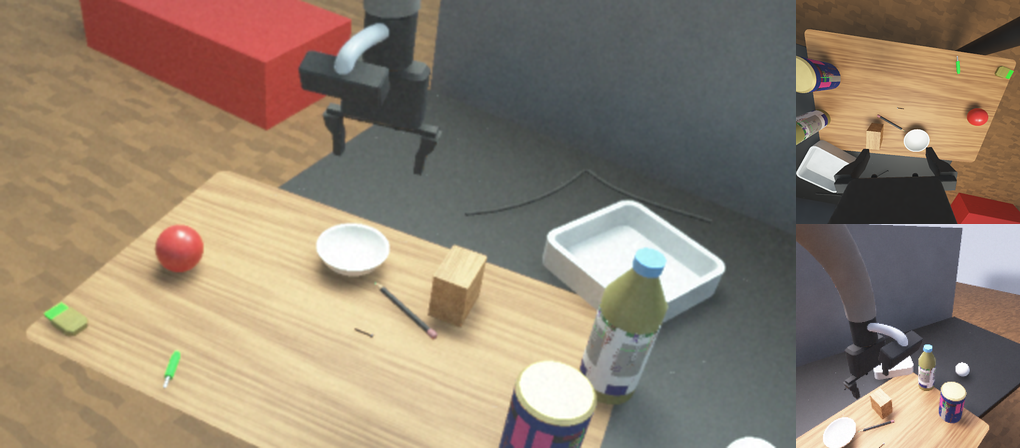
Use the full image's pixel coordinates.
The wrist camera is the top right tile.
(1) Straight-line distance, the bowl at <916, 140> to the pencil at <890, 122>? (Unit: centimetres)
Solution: Approximately 12.0 centimetres
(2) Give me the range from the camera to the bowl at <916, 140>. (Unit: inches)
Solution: Approximately 15.8 inches
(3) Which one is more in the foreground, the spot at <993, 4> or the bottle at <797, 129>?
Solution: The bottle at <797, 129>
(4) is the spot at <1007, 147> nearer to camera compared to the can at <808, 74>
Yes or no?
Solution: No
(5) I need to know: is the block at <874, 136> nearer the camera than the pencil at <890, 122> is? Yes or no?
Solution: Yes
